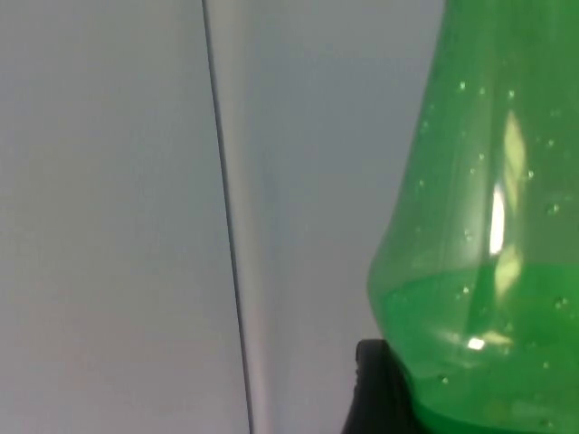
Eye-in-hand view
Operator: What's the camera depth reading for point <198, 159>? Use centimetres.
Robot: 29.6
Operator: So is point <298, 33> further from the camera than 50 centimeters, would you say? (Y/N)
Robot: N
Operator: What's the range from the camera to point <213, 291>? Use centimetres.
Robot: 31.6
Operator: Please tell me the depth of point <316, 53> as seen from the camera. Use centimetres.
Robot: 31.4
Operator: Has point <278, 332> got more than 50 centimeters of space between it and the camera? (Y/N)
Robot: N
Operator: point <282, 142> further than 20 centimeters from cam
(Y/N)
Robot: Y
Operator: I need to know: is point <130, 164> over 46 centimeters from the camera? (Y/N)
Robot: N
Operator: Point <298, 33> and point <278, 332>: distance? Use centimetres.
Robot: 17.6
